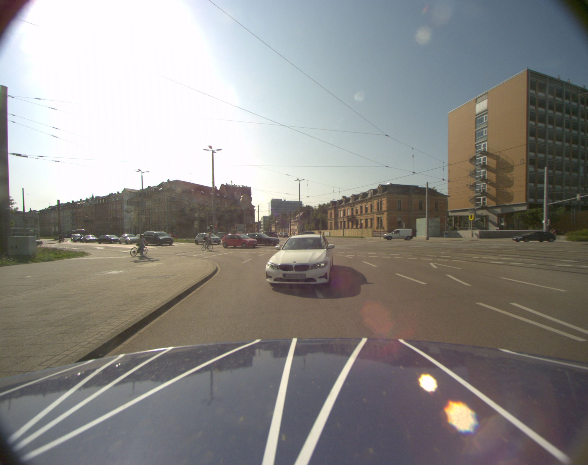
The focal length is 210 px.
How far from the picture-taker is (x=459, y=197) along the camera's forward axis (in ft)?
203

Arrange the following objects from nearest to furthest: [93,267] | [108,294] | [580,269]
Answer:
[108,294] < [580,269] < [93,267]

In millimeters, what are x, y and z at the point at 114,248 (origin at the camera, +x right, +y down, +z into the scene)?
(-21624, 1603, 24732)

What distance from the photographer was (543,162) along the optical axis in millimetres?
50105

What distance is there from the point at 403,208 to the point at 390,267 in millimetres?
50833

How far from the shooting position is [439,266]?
369 inches

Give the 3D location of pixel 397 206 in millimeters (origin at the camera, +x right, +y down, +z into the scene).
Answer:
(26054, -7239, 52749)

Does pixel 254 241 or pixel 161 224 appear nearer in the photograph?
pixel 254 241

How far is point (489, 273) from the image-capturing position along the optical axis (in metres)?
7.81

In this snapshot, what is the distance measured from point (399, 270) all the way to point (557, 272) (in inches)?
231

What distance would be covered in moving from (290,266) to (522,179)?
69.7 m

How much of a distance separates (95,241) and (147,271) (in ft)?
149

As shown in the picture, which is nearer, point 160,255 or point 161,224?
point 160,255

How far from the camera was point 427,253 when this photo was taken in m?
14.8

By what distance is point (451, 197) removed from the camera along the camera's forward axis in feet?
211

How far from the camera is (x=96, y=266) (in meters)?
11.1

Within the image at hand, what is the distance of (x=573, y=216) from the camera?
43.9 meters

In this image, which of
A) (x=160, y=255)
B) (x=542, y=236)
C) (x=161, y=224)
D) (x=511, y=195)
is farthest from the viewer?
(x=161, y=224)

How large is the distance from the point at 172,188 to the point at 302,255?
73998 mm

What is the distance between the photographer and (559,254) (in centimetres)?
1299

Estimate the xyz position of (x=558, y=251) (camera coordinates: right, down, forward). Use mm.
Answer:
(18355, 1191, 14405)

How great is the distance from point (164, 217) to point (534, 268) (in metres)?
79.4

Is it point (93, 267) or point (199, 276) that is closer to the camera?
point (199, 276)
